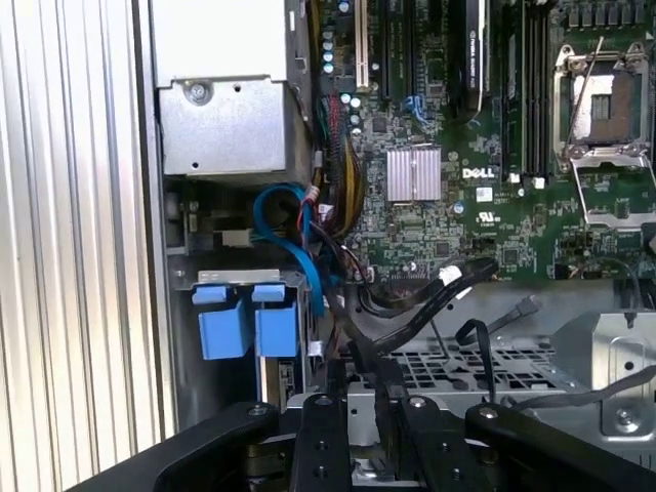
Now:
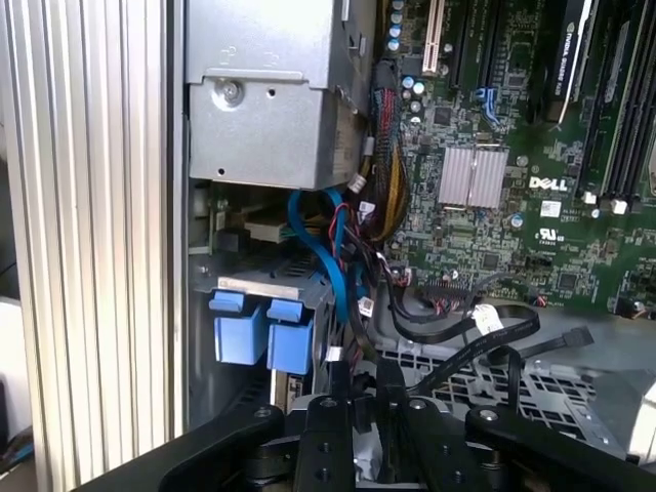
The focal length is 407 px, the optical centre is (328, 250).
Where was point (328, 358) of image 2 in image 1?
[311, 351]
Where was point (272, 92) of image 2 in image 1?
[237, 89]
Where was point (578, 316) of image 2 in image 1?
[525, 288]
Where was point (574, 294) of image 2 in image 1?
[518, 267]
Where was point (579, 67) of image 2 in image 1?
[485, 64]
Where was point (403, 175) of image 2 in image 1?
[357, 169]
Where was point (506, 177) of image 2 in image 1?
[443, 172]
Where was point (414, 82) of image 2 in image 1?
[351, 98]
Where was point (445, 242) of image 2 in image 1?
[399, 237]
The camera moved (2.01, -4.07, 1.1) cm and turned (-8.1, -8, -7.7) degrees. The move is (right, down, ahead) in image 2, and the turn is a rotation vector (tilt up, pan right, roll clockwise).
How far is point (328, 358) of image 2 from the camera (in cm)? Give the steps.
In image 1: (311, 351)
Lens distortion: small
Without the rotation = (311, 351) rotated by (8.1, 8, 7.7) degrees = (358, 293)
Shift in y = 293 - 358 = -65 px
Pixels from centre = 293 - 250 = 43 px
Depth = (focal length * move down - pixels from centre * move ahead) / shift = (407 * (-4.07) - 43 * 1.1) / (-65) = (-1656.49 - 47.3) / (-65) = -1703.79 / (-65) = 26.2 cm
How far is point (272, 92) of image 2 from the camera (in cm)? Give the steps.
In image 1: (237, 89)
Lens distortion: small
Without the rotation = (237, 89) rotated by (8.1, 8, 7.7) degrees = (318, 14)
Shift in y = 14 - 92 = -78 px
Pixels from centre = 14 - 250 = -236 px
Depth = (focal length * move down - pixels from centre * move ahead) / shift = (407 * (-4.07) - (-236) * 1.1) / (-78) = (-1656.49 - (-259.6)) / (-78) = -1396.89 / (-78) = 17.9 cm
